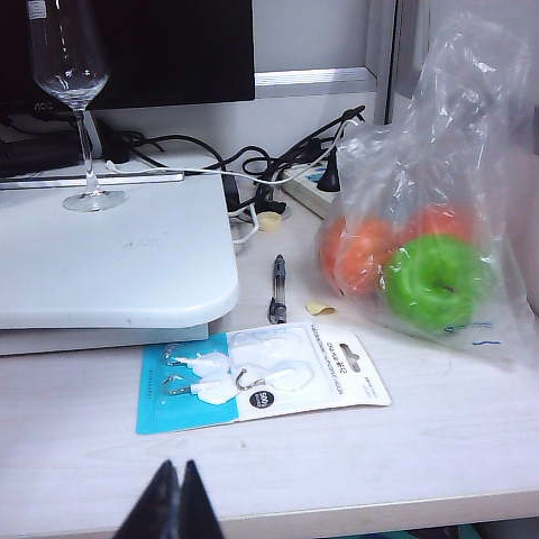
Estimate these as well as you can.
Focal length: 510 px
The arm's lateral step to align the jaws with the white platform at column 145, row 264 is 7.0 cm to the left.
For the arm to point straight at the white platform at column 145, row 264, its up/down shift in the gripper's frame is 15.0 cm down.
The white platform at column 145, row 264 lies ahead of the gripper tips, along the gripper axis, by 31.9 cm.
